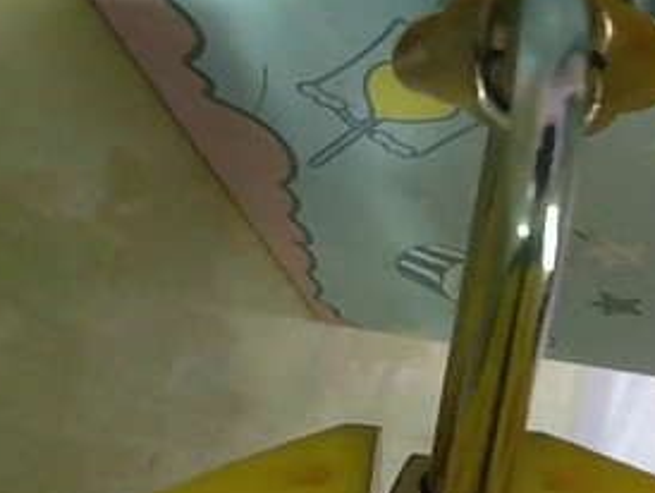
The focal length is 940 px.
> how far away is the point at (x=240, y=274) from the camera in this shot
approx. 12.4 cm
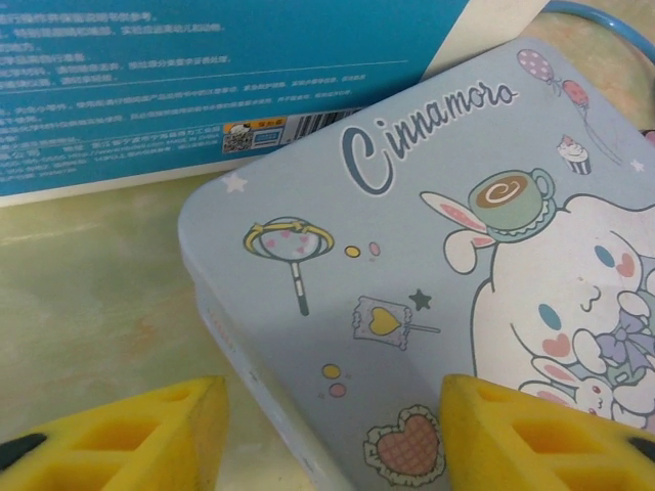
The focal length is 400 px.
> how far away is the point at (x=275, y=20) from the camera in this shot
approx. 11.6 cm
